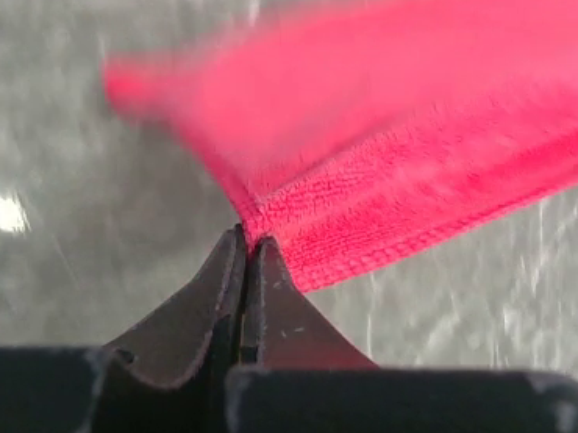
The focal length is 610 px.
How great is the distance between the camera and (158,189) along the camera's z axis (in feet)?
1.338

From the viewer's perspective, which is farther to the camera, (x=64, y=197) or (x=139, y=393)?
(x=64, y=197)

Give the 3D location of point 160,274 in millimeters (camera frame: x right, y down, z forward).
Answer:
(-85, 38, 407)

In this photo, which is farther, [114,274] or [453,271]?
[453,271]

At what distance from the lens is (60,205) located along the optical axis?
0.378 m

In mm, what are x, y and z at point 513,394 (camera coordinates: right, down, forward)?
(12, 9, 33)

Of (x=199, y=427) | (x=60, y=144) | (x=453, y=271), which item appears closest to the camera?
(x=199, y=427)

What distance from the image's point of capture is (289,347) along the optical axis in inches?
3.24

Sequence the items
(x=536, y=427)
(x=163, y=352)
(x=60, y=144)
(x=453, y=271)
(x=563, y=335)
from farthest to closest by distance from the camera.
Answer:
(x=563, y=335) > (x=453, y=271) > (x=60, y=144) > (x=163, y=352) > (x=536, y=427)

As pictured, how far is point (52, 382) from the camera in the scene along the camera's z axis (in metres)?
0.033

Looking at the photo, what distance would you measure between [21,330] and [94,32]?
0.193 m

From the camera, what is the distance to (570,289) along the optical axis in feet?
1.943

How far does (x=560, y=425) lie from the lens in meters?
0.032

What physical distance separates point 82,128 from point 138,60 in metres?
0.061

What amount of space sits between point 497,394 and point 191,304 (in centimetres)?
7.1

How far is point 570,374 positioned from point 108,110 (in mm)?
481

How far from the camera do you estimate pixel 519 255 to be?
562 mm

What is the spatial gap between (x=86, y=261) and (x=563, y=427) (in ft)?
1.247

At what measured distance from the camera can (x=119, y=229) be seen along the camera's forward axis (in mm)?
395

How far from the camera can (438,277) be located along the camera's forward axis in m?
0.516

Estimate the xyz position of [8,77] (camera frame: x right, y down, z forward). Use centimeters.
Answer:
(-17.2, -8.5, 36.5)

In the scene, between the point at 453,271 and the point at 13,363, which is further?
the point at 453,271

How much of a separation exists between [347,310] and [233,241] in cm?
34.7
